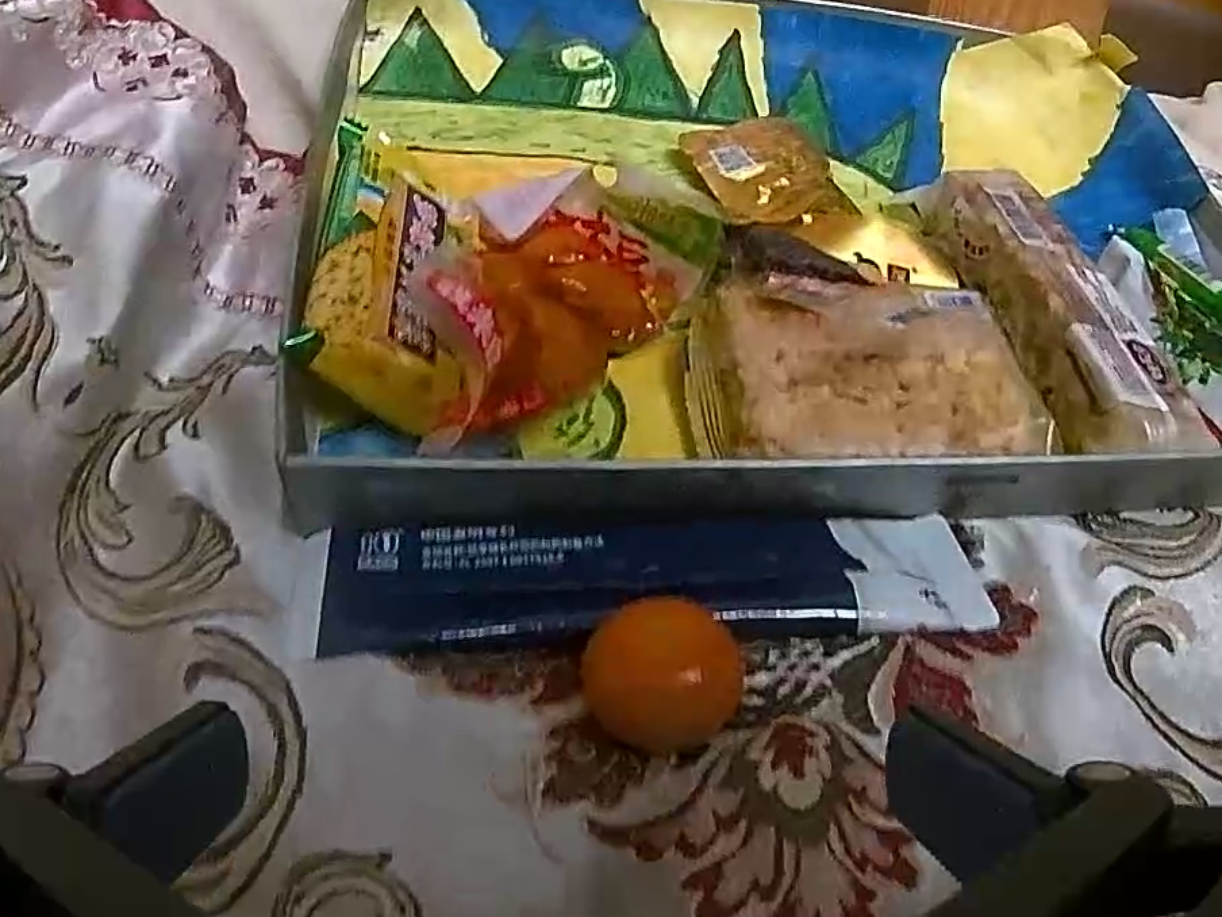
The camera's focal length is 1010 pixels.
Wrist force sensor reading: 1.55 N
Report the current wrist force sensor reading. The wrist force sensor reads 1.55 N.
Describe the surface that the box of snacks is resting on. It is resting on a pale cloth decorated with swirling floral patterns.
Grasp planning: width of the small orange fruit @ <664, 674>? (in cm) 3.5 cm
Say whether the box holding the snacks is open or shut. The box is open, with its contents in view.
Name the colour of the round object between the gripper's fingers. The round object is orange.
